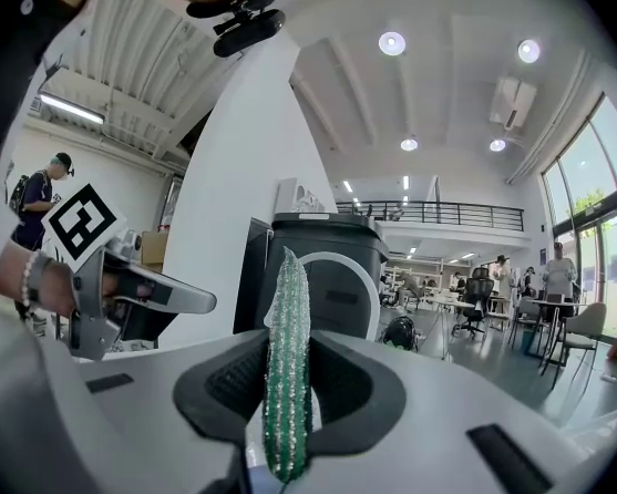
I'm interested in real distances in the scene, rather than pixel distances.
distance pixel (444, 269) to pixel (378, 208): 292 centimeters
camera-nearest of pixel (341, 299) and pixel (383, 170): Pixel (341, 299)
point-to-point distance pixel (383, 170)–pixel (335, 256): 578 centimeters
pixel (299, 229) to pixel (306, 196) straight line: 164 centimeters
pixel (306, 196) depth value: 227 centimeters
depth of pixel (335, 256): 31 centimeters
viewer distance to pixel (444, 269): 448 centimeters
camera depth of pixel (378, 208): 544 centimeters
